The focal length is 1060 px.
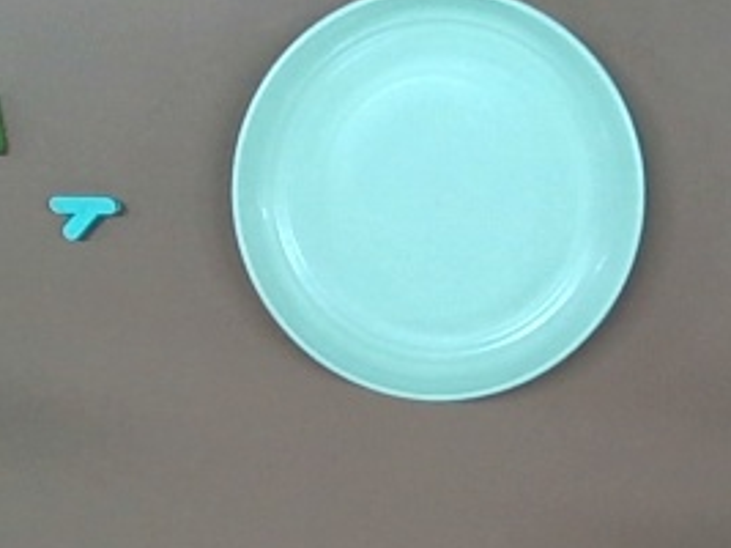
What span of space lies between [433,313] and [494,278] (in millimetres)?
36

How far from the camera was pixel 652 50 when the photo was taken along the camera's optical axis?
1.688ft

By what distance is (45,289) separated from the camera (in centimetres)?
58.0

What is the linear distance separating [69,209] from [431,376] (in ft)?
0.68

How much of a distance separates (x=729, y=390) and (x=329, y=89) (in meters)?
0.25

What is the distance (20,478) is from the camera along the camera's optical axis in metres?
0.60

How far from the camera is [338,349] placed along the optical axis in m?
0.55

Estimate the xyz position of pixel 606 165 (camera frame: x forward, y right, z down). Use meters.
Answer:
(0.513, 0.117, -0.052)

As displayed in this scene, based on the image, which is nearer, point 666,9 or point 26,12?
point 666,9

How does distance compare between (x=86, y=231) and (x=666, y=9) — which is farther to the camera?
(x=86, y=231)

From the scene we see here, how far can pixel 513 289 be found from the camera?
0.54 metres

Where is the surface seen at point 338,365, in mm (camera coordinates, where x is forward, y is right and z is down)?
(543, -14, 47)

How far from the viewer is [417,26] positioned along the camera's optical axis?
0.52m

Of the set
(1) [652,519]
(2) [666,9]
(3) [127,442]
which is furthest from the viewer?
(3) [127,442]

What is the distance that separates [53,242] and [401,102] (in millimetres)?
199

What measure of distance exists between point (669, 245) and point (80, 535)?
361 mm

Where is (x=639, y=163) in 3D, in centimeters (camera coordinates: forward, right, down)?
(49.7, 12.9, -5.2)

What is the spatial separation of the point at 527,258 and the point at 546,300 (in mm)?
23

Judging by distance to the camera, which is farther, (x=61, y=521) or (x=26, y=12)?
(x=61, y=521)

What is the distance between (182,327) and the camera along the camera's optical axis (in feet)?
1.88

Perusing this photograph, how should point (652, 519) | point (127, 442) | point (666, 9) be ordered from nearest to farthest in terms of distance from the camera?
point (666, 9) < point (652, 519) < point (127, 442)

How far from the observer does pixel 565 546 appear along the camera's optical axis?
1.833 feet

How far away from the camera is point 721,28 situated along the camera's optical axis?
0.51 metres
